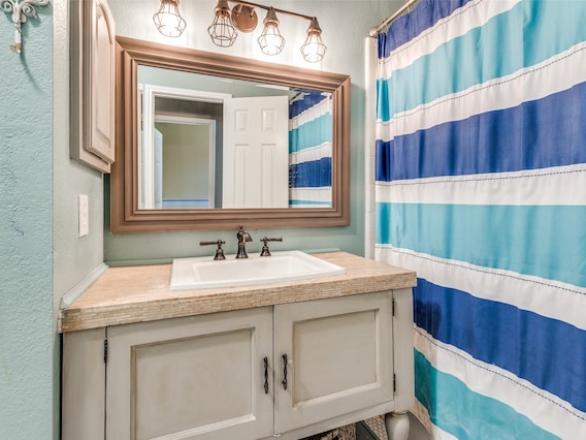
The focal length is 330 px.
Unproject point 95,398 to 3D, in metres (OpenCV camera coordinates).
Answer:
(-0.49, 0.44, 0.82)

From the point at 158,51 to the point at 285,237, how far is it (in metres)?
0.99

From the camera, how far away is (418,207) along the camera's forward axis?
58.9 inches

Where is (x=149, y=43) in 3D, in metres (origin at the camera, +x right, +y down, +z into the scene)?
(-0.60, -0.74, 1.38)

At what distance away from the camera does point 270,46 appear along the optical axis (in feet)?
5.16

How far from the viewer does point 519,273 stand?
1.04m

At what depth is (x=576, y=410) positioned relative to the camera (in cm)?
89

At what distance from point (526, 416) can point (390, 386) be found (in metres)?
0.41

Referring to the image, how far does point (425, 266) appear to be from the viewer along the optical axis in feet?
4.74

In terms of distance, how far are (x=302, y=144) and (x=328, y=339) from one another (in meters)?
0.97

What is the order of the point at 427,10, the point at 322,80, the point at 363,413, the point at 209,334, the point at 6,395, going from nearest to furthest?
the point at 6,395, the point at 209,334, the point at 363,413, the point at 427,10, the point at 322,80

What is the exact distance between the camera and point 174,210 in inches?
56.8

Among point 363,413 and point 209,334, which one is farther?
point 363,413

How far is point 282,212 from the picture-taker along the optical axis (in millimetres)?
1626

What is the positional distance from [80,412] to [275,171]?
1.16 m

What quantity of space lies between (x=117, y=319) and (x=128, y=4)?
1295 mm

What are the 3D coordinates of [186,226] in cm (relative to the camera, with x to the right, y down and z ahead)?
(-47, 3, 146)

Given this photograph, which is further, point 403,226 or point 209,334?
point 403,226

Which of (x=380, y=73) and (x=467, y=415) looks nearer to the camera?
(x=467, y=415)

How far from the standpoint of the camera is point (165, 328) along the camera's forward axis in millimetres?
881

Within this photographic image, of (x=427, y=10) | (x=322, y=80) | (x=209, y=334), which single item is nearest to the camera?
(x=209, y=334)

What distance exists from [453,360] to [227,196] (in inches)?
46.1

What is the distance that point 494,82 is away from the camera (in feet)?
3.69
